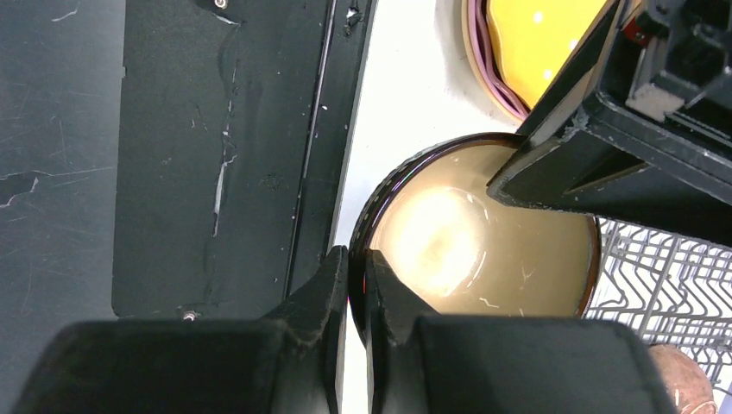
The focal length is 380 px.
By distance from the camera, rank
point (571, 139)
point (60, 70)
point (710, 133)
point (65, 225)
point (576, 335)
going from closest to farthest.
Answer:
point (576, 335), point (710, 133), point (571, 139), point (60, 70), point (65, 225)

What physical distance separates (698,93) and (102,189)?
12.57 inches

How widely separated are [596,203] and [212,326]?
0.14m

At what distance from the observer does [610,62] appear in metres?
0.09

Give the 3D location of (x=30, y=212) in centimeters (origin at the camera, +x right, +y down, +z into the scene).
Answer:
(-23.0, 0.4, 25.6)

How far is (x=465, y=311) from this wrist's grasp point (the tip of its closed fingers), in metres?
0.07

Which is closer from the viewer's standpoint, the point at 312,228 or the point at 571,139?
the point at 571,139

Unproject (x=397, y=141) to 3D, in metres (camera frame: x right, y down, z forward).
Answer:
(0.030, -0.057, 0.325)

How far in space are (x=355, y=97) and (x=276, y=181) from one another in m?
0.09

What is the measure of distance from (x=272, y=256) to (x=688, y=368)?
0.52 metres

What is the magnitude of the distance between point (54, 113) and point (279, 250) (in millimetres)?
182

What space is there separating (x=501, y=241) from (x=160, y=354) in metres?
0.17

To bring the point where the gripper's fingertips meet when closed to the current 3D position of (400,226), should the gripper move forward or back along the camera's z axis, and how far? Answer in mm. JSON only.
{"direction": "forward", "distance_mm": 19}

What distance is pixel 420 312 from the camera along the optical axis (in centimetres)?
8.3

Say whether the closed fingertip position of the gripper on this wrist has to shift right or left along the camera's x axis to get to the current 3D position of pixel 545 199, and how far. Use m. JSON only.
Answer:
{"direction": "right", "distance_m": 0.075}

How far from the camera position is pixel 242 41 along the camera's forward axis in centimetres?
26.9

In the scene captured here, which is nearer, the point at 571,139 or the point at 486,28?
the point at 571,139

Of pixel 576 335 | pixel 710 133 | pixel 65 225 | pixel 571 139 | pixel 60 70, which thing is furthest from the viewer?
pixel 65 225

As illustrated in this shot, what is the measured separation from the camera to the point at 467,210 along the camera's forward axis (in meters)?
0.18

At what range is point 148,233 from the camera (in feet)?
0.92

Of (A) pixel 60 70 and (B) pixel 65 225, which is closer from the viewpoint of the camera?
(A) pixel 60 70

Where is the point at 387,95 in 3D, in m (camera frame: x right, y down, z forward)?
(0.020, -0.093, 0.312)

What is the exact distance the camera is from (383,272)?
0.11m

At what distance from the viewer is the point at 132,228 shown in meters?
0.28

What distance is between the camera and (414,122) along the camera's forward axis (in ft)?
1.07

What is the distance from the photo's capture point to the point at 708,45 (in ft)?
0.25

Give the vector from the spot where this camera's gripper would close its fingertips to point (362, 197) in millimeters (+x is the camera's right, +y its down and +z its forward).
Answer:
(3, -26, 180)
